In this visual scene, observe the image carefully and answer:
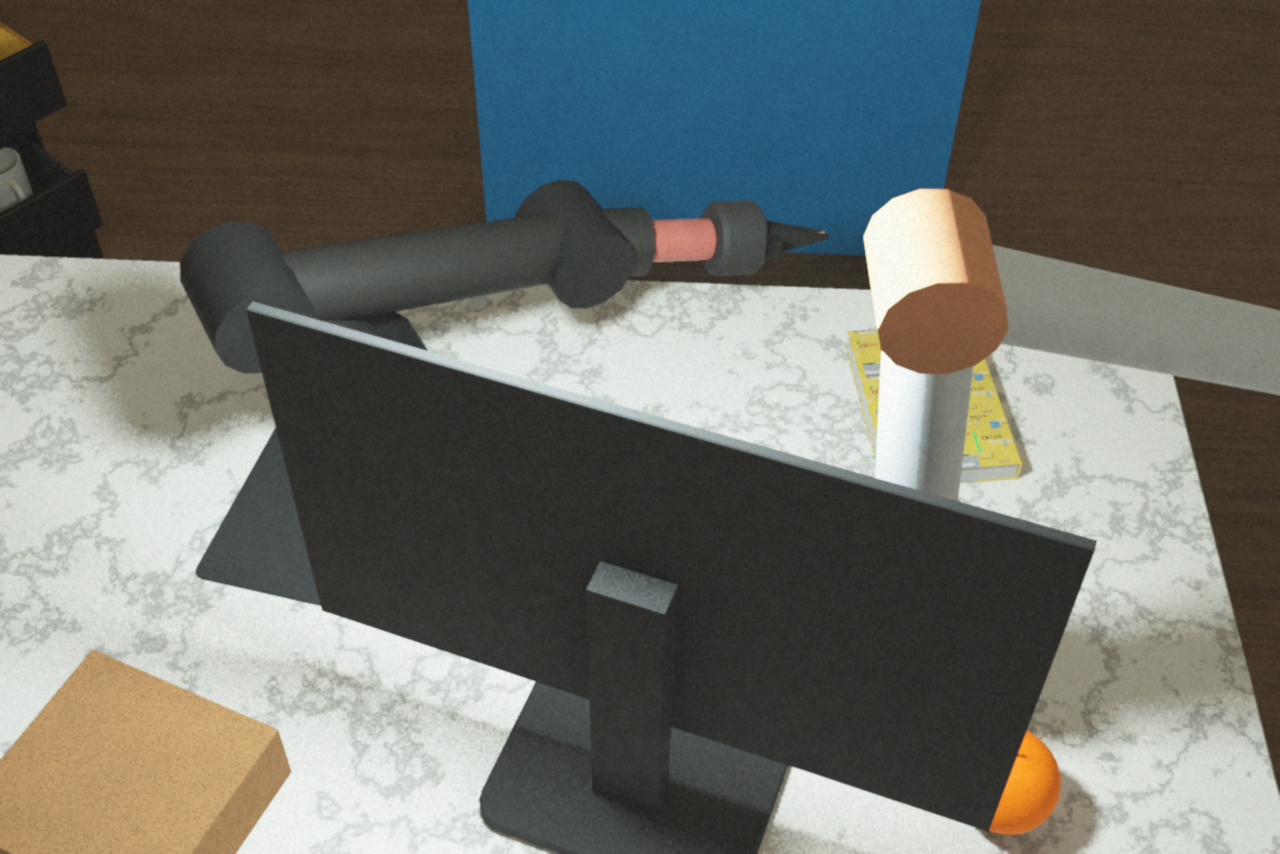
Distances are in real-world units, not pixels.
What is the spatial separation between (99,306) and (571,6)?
39.48 inches

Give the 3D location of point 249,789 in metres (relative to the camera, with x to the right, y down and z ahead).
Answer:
(-0.298, 0.277, 1.167)

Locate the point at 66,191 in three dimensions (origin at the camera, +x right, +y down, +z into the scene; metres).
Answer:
(-0.904, -0.371, 2.412)

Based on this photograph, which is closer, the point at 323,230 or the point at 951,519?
the point at 951,519

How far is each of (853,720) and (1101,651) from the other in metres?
0.362

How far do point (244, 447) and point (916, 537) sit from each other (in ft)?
2.574

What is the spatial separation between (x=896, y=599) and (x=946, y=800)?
0.220m

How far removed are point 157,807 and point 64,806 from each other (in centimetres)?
6.9

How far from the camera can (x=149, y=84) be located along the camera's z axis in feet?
9.775

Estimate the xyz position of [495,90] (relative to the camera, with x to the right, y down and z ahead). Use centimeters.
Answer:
(-23.0, -53.7, 244.0)

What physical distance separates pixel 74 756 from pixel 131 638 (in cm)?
16.6

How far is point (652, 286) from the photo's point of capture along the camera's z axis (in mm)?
1616

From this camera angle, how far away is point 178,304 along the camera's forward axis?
5.221ft

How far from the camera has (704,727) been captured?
113.0cm

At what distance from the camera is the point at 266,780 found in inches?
46.86

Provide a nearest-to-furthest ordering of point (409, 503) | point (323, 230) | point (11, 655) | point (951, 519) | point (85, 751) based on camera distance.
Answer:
point (951, 519) → point (409, 503) → point (85, 751) → point (11, 655) → point (323, 230)

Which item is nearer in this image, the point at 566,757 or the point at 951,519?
the point at 951,519

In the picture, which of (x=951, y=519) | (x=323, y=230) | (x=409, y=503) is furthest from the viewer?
(x=323, y=230)

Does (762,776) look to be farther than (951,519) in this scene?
Yes

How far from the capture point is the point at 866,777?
43.24 inches

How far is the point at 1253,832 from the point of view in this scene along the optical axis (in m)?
1.202

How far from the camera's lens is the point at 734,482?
91.6 centimetres

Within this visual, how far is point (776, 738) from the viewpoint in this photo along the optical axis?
1.105 m
